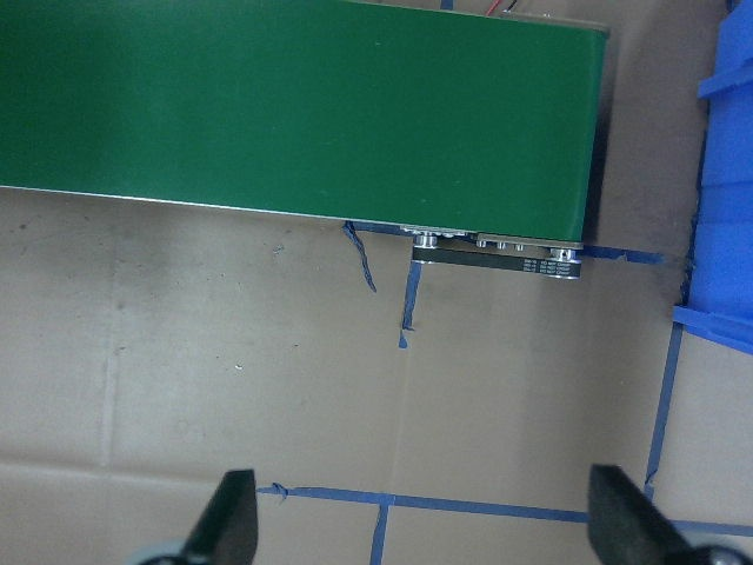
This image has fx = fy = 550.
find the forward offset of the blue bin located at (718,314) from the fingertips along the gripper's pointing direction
264 mm
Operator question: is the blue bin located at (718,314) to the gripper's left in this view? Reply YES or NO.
NO
